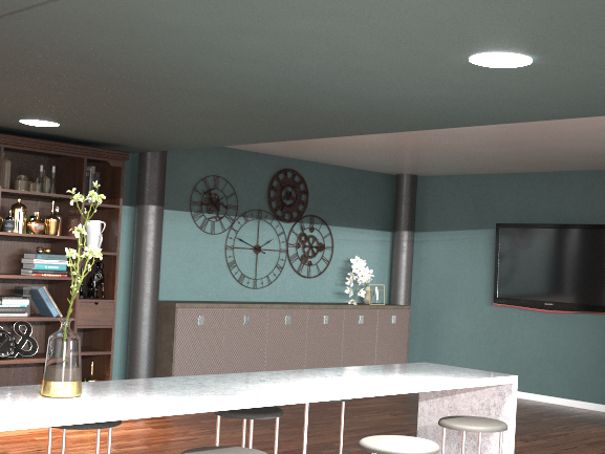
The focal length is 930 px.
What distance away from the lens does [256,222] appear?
347 inches

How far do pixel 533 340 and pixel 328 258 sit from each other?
2202mm

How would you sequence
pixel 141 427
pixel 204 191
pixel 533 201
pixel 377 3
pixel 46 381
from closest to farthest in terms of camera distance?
pixel 377 3
pixel 46 381
pixel 141 427
pixel 204 191
pixel 533 201

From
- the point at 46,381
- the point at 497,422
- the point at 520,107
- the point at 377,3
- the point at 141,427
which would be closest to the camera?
the point at 377,3

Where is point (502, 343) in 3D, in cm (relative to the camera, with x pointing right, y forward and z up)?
(200, 913, -116)

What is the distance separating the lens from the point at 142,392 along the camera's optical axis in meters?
3.44

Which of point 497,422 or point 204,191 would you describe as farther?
point 204,191

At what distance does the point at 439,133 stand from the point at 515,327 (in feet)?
9.64

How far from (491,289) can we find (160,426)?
401cm

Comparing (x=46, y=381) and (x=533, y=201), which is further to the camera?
(x=533, y=201)

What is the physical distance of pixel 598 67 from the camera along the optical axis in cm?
358

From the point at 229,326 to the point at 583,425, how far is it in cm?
311

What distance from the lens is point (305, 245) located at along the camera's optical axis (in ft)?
30.3

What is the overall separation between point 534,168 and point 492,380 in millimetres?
4614

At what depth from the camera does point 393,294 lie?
994 cm

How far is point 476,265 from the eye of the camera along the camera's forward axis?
9.44 metres

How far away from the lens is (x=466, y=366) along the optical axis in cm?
945

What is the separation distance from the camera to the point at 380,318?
9.40 m

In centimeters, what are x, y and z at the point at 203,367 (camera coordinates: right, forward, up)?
(-83, 792, -119)

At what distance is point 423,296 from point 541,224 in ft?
5.62

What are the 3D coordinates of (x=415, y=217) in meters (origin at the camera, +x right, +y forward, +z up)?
(1.24, 10.10, 0.10)

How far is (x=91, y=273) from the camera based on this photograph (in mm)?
7501

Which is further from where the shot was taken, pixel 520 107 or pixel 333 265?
pixel 333 265
